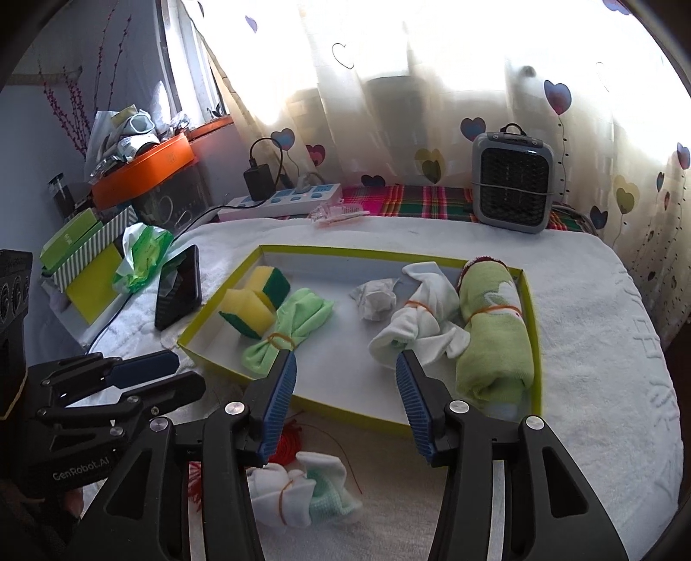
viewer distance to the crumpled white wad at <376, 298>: 21.3 cm.
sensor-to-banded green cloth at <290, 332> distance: 20.6 cm.
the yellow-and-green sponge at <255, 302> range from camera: 21.7 cm.
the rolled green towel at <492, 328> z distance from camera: 14.8 cm.
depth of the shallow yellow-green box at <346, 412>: 14.1 cm.
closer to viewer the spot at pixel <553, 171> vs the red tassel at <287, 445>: The red tassel at <287, 445>.
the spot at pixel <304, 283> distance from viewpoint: 27.6 cm.
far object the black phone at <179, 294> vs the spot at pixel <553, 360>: The black phone at <179, 294>.
